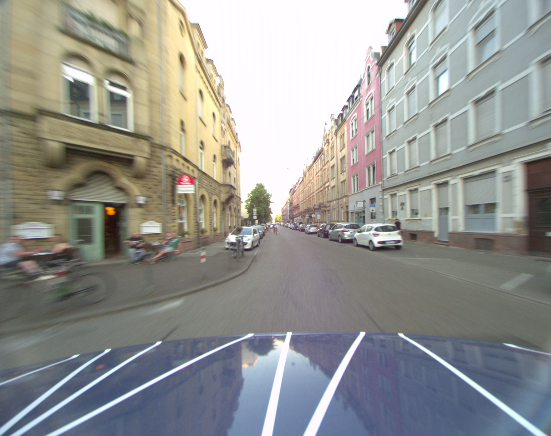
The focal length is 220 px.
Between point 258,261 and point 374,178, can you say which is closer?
point 258,261

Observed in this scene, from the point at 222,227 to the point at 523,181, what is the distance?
19859 millimetres

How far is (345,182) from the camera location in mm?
30058

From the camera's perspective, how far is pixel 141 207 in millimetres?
10109

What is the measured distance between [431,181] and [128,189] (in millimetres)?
16401

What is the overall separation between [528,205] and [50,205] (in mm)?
18033

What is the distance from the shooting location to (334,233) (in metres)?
18.0

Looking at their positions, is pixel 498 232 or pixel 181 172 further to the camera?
pixel 181 172

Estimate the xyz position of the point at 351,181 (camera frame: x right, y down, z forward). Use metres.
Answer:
(9.70, -4.60, 26.82)

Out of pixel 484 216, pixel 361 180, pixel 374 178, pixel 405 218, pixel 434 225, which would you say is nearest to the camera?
pixel 484 216

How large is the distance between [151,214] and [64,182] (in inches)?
117

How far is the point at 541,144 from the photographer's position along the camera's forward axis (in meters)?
7.38

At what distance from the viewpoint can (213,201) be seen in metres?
18.4

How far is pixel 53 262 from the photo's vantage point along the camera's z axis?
7.61m

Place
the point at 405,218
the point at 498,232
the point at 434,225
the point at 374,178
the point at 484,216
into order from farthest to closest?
the point at 374,178, the point at 405,218, the point at 434,225, the point at 484,216, the point at 498,232

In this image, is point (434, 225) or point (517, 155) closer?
point (517, 155)

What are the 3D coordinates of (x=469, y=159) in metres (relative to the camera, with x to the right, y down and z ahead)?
(9.81, -2.94, 10.35)

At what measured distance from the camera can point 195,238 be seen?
14.2 meters

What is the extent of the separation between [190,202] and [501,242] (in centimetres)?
1593

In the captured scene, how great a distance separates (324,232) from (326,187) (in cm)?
1941

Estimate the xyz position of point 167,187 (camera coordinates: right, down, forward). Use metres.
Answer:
(-5.29, -1.48, 11.11)

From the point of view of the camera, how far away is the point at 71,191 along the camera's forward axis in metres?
8.78

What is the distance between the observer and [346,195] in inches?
1126
